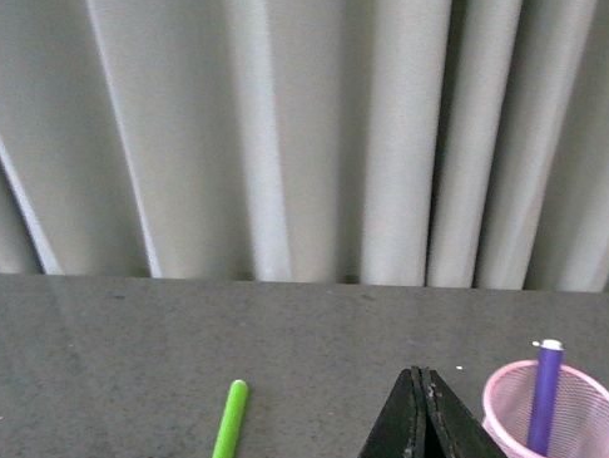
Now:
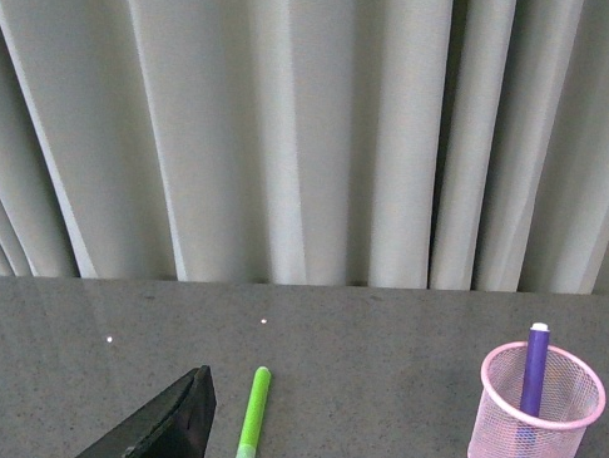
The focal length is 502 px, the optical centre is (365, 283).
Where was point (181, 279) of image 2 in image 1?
[154, 275]
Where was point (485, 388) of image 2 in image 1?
[487, 416]
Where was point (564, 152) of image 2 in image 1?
[577, 137]
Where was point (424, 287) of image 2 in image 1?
[420, 284]
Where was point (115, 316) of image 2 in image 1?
[79, 319]
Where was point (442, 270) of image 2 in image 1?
[441, 265]
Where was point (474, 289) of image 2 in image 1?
[475, 285]
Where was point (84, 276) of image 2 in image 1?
[48, 272]
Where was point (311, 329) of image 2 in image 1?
[295, 334]
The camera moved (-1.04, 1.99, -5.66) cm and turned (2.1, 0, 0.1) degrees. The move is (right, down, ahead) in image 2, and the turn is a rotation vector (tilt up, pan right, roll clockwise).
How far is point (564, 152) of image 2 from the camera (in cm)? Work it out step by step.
Match in image 1: (577, 137)
Lens distortion: small
Corrected for the turn = (577, 137) rotated by (-2.1, 0, -0.1) degrees = (575, 156)
Shift in x = 575 - 564 = 11 px
Pixels from centre = 575 - 365 = 210 px
Depth = (focal length * move right - pixels from centre * move ahead) / shift = (502 * (-1.04) - 210 * (-5.66)) / 11 = (-522.08 - (-1188.6)) / 11 = 666.52 / 11 = 60.6 cm
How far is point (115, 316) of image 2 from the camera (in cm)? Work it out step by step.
Match in image 1: (79, 319)
Lens distortion: small
Corrected for the turn = (79, 319) rotated by (-2.1, 0, -0.1) degrees = (78, 338)
Shift in x = 78 - 115 = -37 px
Pixels from centre = 78 - 365 = -287 px
Depth = (focal length * move right - pixels from centre * move ahead) / shift = (502 * (-1.04) - (-287) * (-5.66)) / (-37) = (-522.08 - 1624.42) / (-37) = -2146.5 / (-37) = 58.0 cm
